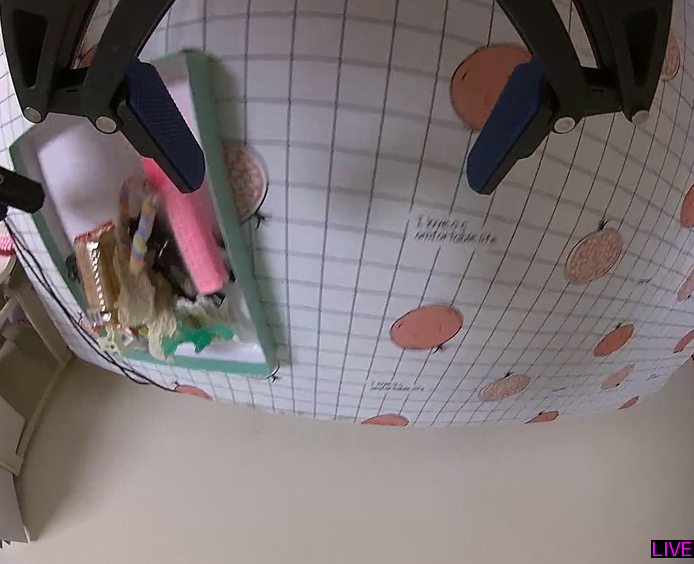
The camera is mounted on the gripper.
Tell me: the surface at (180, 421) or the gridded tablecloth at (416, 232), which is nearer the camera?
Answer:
the gridded tablecloth at (416, 232)
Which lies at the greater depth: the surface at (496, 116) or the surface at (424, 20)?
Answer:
the surface at (424, 20)
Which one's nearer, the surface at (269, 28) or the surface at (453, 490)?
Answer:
the surface at (269, 28)
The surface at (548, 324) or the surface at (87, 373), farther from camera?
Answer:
the surface at (87, 373)
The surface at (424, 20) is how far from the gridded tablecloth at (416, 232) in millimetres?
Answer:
150 mm
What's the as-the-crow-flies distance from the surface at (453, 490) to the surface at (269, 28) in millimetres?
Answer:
606 mm
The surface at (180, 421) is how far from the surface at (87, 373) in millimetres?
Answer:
247 mm
